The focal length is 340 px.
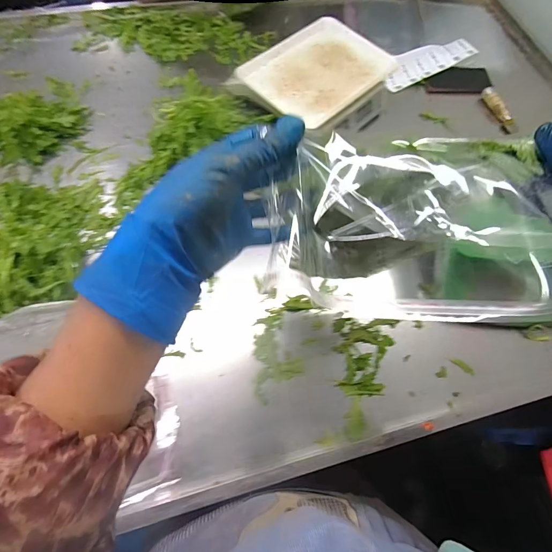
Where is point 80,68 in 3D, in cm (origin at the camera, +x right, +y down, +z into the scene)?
(-43.3, -45.9, 74.8)

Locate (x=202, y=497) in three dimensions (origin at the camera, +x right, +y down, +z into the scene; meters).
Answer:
(-0.099, 0.298, 0.457)

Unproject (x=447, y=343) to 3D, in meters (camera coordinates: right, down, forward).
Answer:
(0.283, 0.111, 0.559)

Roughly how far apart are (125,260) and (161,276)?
0.063 feet

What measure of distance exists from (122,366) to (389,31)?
1.073 meters

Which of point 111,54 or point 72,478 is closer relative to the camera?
point 72,478

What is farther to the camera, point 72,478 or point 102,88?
point 102,88

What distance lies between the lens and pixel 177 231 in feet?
0.588

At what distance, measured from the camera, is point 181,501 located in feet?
1.458

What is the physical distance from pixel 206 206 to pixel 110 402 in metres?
0.120

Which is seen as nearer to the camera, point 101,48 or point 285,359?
point 285,359

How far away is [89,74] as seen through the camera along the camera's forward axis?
74.4 centimetres

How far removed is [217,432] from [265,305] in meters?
0.205

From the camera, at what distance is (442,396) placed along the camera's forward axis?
1.730 ft

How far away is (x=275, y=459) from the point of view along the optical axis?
0.483 meters

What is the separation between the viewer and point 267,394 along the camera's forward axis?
0.507 metres

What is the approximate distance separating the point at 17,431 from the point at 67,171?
62.0cm

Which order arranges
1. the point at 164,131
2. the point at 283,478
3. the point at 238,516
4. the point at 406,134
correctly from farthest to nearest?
the point at 406,134 > the point at 164,131 > the point at 283,478 > the point at 238,516

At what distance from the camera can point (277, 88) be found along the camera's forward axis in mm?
660

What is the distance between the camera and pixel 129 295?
0.578 ft

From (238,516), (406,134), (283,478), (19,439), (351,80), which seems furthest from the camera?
(406,134)

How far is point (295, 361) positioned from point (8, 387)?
0.393 metres

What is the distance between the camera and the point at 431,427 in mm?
491
